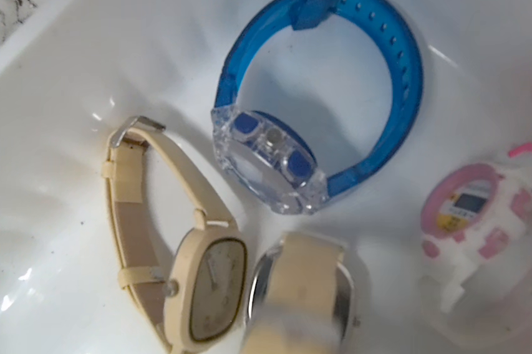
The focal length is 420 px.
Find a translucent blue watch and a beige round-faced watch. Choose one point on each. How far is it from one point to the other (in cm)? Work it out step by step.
Translucent blue watch: at (263, 152), depth ≈ 11.8 cm
Beige round-faced watch: at (188, 300), depth ≈ 11.5 cm
Gap across the image ≈ 4.3 cm
Depth gap = 11.8 − 11.5 = 0.3 cm
Distance = √(gap across the image² + depth gap²) = √(4.3² + 0.3²) = 4.3 cm
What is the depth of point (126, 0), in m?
0.12
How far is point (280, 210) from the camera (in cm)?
13.4
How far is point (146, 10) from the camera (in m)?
0.12
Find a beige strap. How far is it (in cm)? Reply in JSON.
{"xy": [138, 277], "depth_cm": 13.4}
